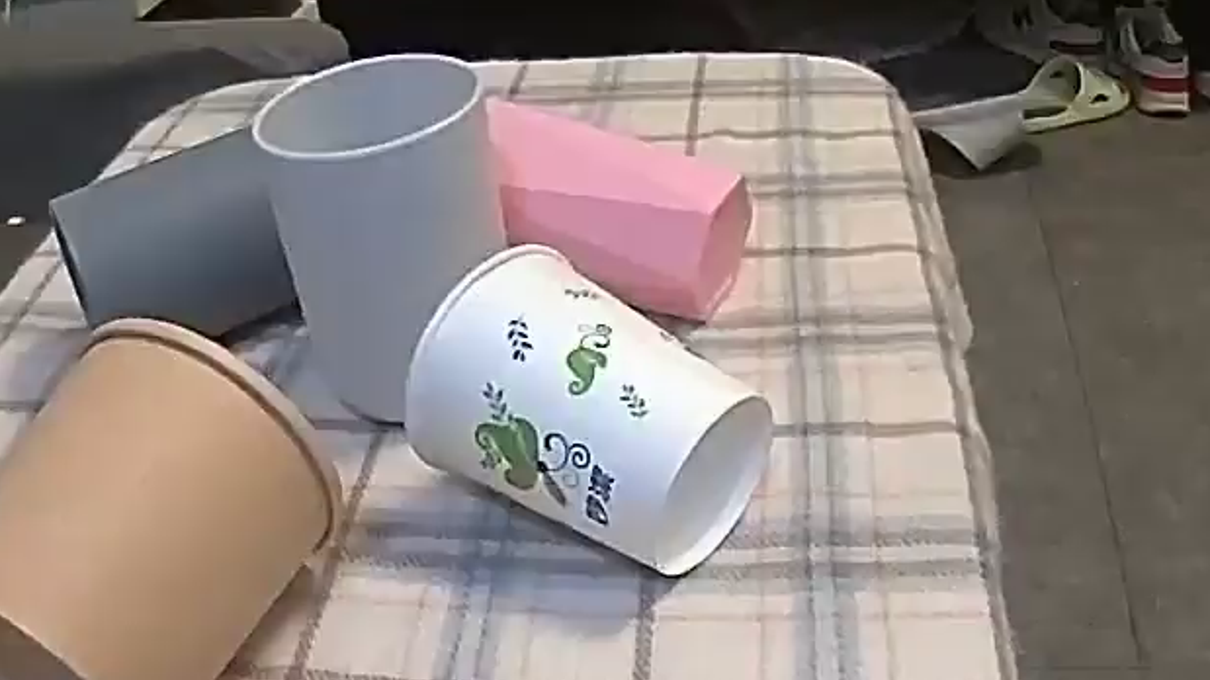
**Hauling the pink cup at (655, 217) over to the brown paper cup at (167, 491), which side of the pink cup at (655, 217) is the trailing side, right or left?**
Right.

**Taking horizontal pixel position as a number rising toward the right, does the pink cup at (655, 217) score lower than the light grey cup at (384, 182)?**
No.

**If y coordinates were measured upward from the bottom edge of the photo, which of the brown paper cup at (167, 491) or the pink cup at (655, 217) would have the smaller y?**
The brown paper cup.

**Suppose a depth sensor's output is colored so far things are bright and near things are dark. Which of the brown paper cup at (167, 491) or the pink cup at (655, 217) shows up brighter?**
The pink cup.

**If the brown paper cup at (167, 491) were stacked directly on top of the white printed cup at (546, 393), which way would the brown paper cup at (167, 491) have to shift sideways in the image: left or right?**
Right.

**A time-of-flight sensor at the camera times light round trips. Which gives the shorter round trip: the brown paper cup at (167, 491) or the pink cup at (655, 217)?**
The brown paper cup.

